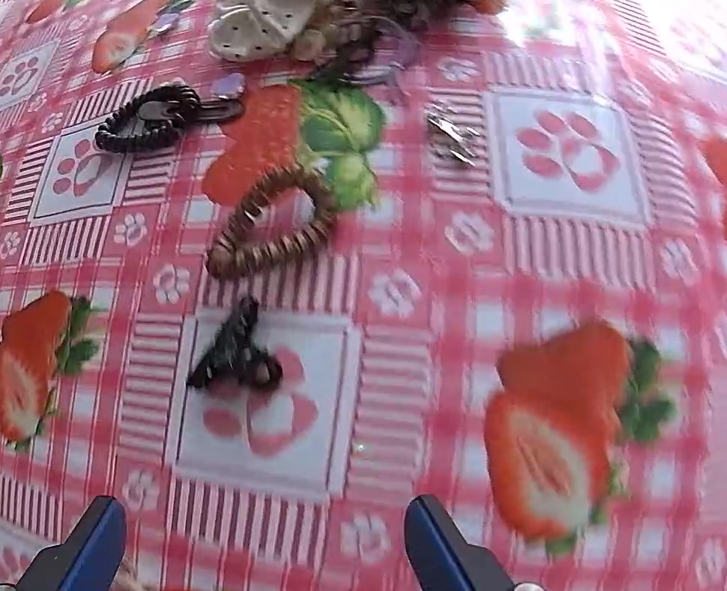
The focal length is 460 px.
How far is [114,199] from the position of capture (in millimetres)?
214

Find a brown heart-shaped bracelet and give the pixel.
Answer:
(272, 228)

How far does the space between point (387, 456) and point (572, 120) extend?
0.578 feet

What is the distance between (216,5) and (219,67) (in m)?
0.04

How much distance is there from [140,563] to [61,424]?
79 mm

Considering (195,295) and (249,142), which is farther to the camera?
(249,142)

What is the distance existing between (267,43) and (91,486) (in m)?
0.24

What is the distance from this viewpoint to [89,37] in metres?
0.27

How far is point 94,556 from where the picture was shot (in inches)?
2.83

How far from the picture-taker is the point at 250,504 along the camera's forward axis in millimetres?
162

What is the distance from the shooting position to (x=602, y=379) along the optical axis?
0.528 feet

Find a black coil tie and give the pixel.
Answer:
(145,120)

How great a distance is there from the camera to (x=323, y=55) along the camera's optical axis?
221 millimetres

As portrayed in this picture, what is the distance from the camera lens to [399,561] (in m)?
0.15

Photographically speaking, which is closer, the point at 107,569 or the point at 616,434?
the point at 107,569

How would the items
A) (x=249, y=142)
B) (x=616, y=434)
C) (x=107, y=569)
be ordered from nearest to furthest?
(x=107, y=569) → (x=616, y=434) → (x=249, y=142)

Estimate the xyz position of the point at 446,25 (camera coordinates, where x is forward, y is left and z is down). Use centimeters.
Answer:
(22.3, -5.3, -15.1)

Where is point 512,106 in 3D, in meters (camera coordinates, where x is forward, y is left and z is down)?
(0.202, -0.074, -0.092)

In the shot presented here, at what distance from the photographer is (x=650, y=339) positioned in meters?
0.16
